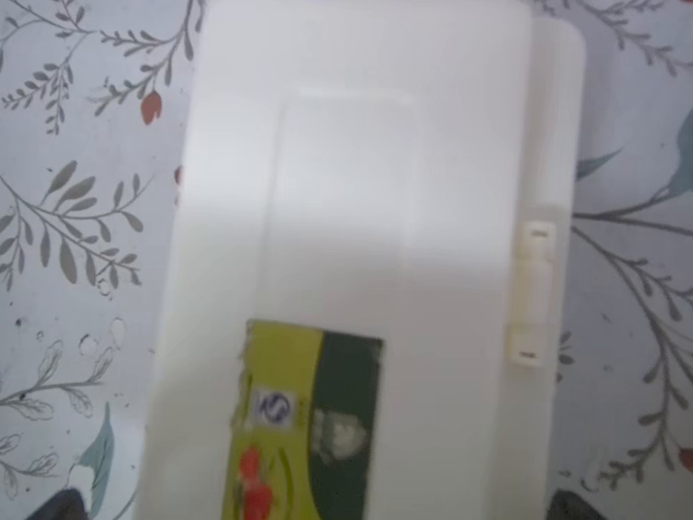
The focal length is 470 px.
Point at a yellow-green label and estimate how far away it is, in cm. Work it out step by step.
Position in the image: (292, 514)
Opposite edges: (223, 500), (363, 516)
Apparent size = sqrt((363 - 223)^2 + (516 - 500)^2) = 141 px
True size: about 3.0 cm
Depth = focal length * true size / apparent size = 470 * 3.0 / 141 = 10.0 cm
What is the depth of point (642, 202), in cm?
12.4
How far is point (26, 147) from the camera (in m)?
0.17
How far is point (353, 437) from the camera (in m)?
0.10
